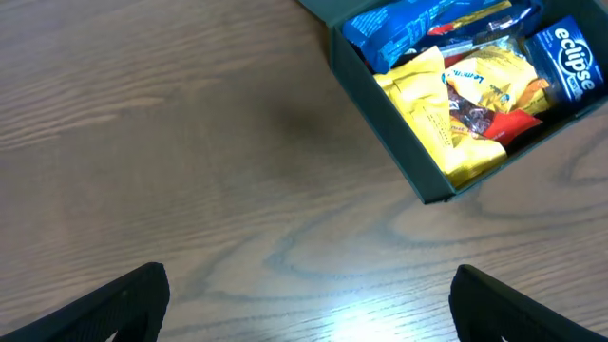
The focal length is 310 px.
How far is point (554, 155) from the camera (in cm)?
31.4
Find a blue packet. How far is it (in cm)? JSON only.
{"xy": [558, 51], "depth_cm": 26.9}
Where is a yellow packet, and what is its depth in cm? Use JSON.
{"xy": [490, 77], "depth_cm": 26.6}
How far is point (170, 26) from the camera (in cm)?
38.0
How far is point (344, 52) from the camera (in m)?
0.285
